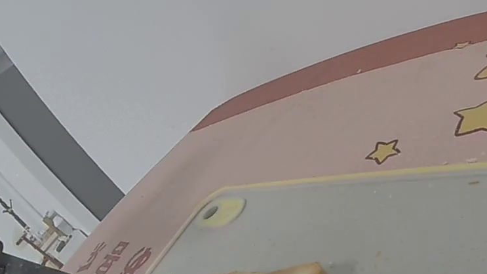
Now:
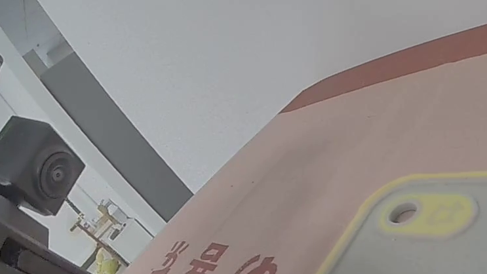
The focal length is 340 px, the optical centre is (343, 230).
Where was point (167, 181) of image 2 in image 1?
[110, 190]
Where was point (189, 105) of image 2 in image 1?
[121, 120]
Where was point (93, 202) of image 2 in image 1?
[38, 215]
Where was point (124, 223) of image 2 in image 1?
[69, 234]
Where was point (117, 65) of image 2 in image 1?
[55, 82]
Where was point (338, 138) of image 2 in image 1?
[212, 157]
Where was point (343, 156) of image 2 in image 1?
[208, 172]
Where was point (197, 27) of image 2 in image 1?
[122, 52]
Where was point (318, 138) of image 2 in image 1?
[202, 156]
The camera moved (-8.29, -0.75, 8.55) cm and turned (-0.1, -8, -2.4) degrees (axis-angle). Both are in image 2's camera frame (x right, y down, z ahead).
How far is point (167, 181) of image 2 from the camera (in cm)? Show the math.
Match in image 1: (110, 190)
Lens distortion: too large to triangulate
Estimated depth ≈ 239.3 cm
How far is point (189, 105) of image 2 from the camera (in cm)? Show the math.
Match in image 1: (121, 120)
Lens distortion: too large to triangulate
Estimated depth ≈ 75.5 cm
